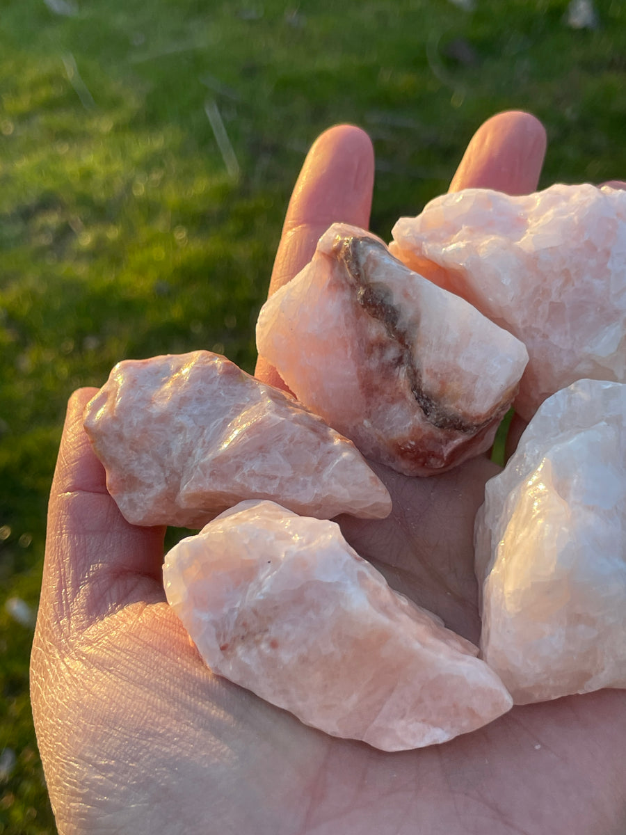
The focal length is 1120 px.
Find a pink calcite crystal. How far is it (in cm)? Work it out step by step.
Pixel: (324, 632)
Edges: (176, 547), (481, 725)
Size in pixels = sqrt((481 - 176)^2 + (725 - 547)^2) = 353 px
Actual size: about 5.7 cm
Distance = focal length * actual size / size in pixels = 1120 * 5.7 / 353 = 18.1 cm
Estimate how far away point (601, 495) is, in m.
0.185
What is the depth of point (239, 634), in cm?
18.2
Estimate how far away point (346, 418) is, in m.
0.212
